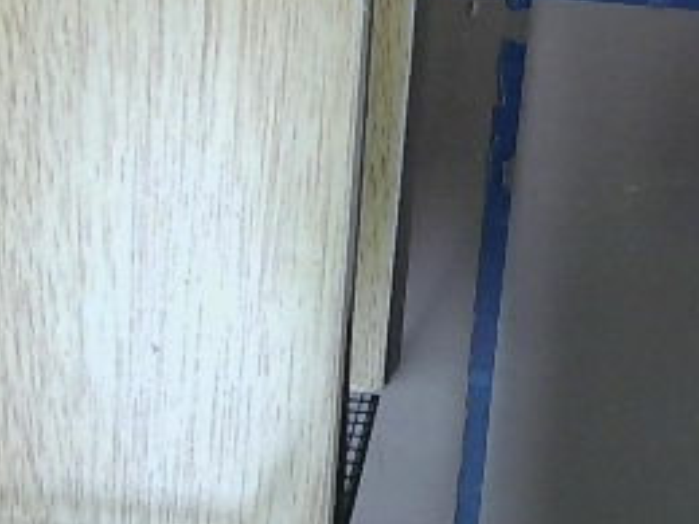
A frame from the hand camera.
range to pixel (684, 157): 462 mm
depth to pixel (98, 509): 374 mm
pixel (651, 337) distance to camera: 479 mm
